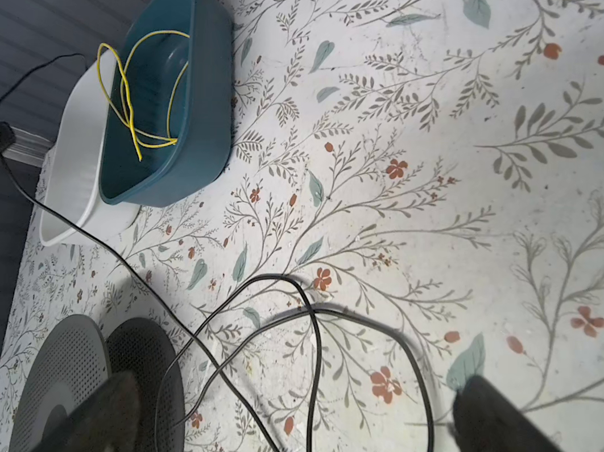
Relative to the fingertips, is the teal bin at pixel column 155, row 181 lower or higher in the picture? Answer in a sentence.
The teal bin at pixel column 155, row 181 is higher in the picture.
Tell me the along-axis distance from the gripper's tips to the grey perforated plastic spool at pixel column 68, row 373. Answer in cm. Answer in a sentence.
Depth-wise, along the approach, the grey perforated plastic spool at pixel column 68, row 373 lies in front of the fingers by 17.4 cm.
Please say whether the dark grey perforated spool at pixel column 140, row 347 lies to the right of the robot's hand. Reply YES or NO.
NO.
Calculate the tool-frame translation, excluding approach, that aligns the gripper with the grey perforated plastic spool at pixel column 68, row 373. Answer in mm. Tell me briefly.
It's 202 mm left and 214 mm down.
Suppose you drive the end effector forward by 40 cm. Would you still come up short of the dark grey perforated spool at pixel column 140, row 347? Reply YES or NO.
NO.
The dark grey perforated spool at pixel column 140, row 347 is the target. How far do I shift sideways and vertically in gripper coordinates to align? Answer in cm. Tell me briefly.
Move 15.8 cm left and 23.5 cm down.
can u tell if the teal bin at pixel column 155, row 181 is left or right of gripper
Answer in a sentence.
Horizontally, the teal bin at pixel column 155, row 181 is offset from the gripper to the left.
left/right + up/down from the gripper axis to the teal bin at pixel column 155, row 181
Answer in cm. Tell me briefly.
The gripper should go 12.6 cm left and 7.2 cm down.
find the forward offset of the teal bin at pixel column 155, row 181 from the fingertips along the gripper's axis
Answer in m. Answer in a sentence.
To be level with the teal bin at pixel column 155, row 181, the gripper must still advance 0.252 m.
